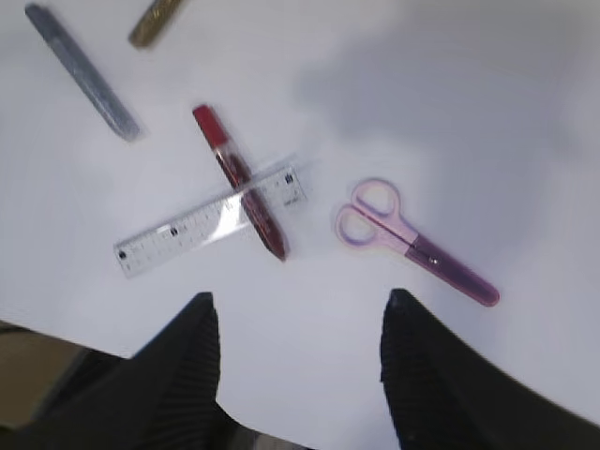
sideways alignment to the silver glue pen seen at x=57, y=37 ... left: 17.5 centimetres
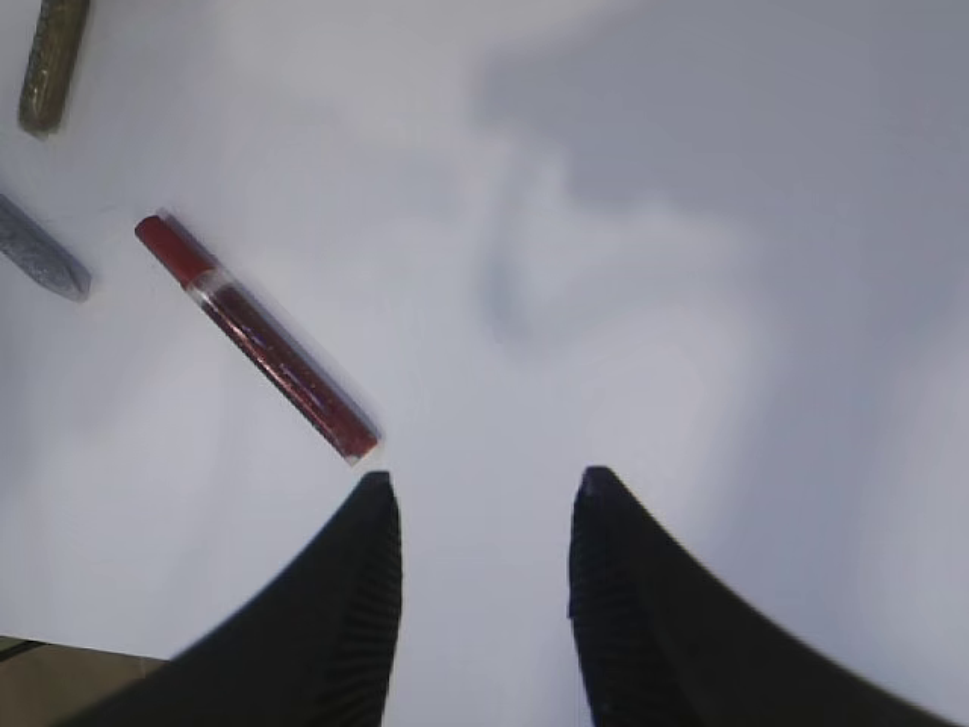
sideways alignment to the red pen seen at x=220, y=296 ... left: 10.2 centimetres
